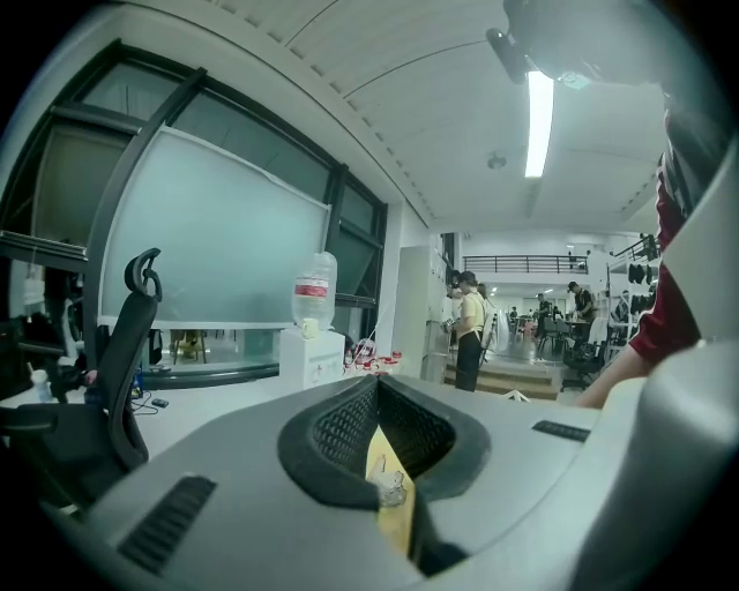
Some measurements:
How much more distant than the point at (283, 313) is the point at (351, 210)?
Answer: 74cm.
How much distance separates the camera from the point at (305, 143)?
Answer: 135cm.
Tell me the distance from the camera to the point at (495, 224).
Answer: 255cm.
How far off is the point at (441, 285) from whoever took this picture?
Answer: 239cm.
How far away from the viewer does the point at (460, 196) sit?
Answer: 240cm.
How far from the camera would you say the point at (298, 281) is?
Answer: 97cm.
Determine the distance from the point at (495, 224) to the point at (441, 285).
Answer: 160cm.
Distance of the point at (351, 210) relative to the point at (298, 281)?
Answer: 155cm.
